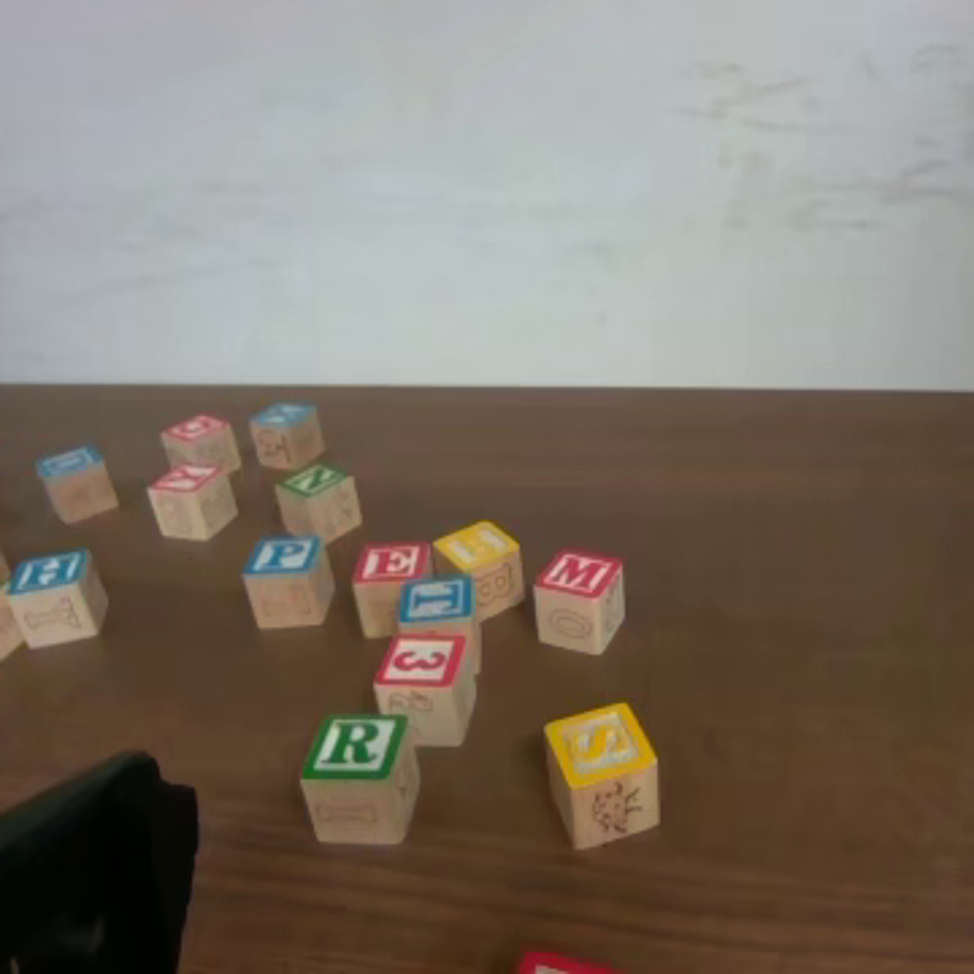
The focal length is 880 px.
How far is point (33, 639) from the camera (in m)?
0.400
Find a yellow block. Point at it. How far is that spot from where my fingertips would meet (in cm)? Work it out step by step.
Where the fingertips would meet: at (596, 807), depth: about 9.5 cm
Yellow block: at (601, 748), depth: about 29.2 cm
Forward = object depth - fingertip depth = 29.2 - 9.5 = 19.7 cm
Right of the fingertips: about 0.1 cm
Down from the fingertips: about 5.3 cm
Distance = sqrt(forward^2 + right^2 + down^2) = sqrt(19.7^2 + 0.1^2 + 5.3^2) = 20.4 cm
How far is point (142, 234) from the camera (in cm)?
62.8
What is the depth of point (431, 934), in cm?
26.8
